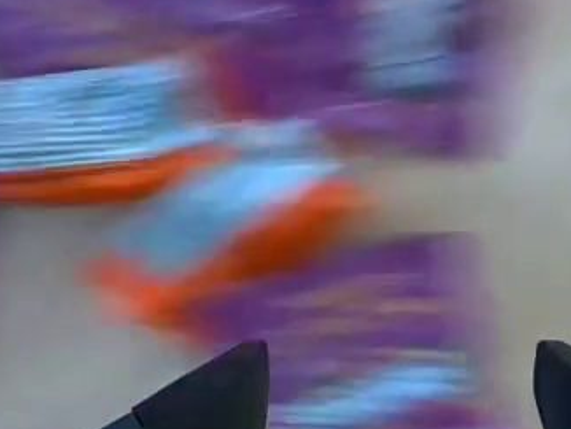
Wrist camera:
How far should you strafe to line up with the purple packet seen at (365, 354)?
Left by 0.8 centimeters

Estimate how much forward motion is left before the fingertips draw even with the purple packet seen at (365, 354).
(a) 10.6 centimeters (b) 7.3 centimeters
b

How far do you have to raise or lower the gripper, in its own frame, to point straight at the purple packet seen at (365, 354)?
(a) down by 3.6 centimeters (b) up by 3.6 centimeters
a

